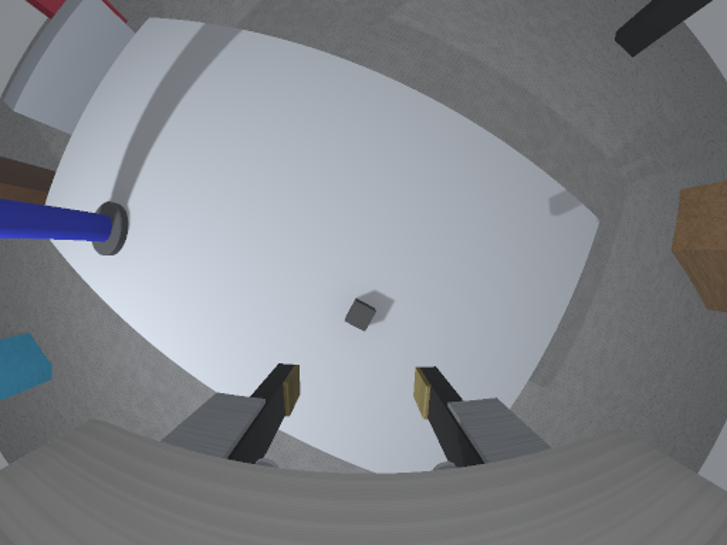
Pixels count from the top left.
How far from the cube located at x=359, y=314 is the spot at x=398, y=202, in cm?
15.0 cm

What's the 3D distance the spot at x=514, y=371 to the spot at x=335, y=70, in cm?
51.6 cm

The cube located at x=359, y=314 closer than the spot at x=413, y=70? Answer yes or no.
yes

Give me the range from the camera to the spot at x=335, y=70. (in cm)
35.9 cm

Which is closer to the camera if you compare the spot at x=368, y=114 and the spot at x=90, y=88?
the spot at x=368, y=114

